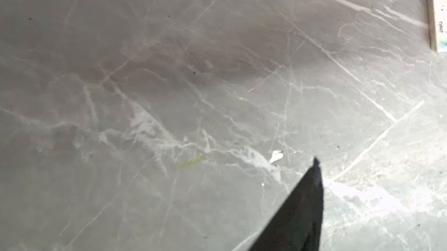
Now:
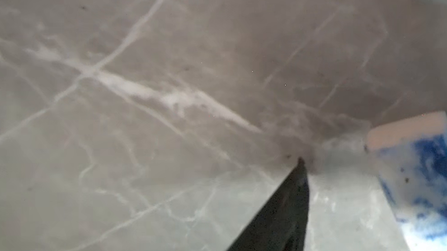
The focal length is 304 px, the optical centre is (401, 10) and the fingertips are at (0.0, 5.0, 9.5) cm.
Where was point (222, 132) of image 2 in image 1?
[387, 213]
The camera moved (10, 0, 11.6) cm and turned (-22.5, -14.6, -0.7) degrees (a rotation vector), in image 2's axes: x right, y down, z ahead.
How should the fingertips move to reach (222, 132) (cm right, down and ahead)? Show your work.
Match in image 1: (387, 213)
Lens distortion: small
Corrected for the turn = (387, 213) rotated by (22.5, 14.6, 0.7) degrees = (461, 72)
Parallax in x = 461 - 222 = 239 px
Pixels from centre = 461 - 401 = 60 px
Depth = (focal length · move right - pixels from centre · move ahead) / parallax = (304 · 10 - 60 · 11.6) / 239 = (3040 - 696) / 239 = 2344 / 239 = 9.8 cm
Right of the camera ≈ -5.8 cm
Down from the camera ≈ 3.7 cm
Offset = (right, down, depth) - fingertips = (-5.8, 3.7, 9.8) - (0.0, 5.0, 9.5) = (-5.8, -1.3, 0.3) cm
Between the fingers? no
